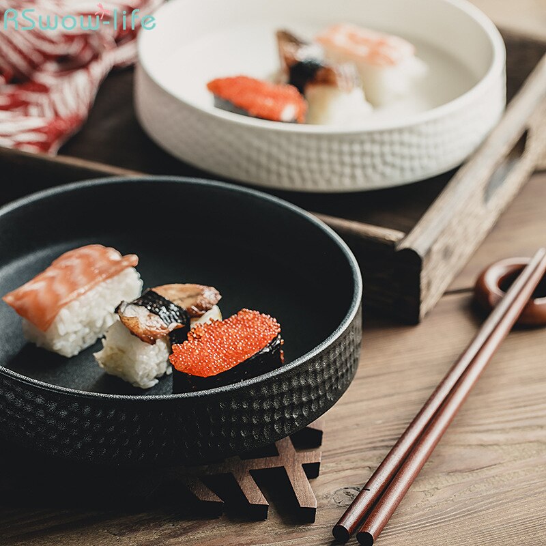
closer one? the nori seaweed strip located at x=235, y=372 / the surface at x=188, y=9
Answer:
the nori seaweed strip located at x=235, y=372
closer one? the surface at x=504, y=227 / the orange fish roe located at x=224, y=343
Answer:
the orange fish roe located at x=224, y=343
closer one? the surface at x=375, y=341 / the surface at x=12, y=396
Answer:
the surface at x=12, y=396
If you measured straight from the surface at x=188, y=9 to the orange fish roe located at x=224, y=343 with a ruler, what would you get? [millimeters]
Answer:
That's roughly 346 millimeters.
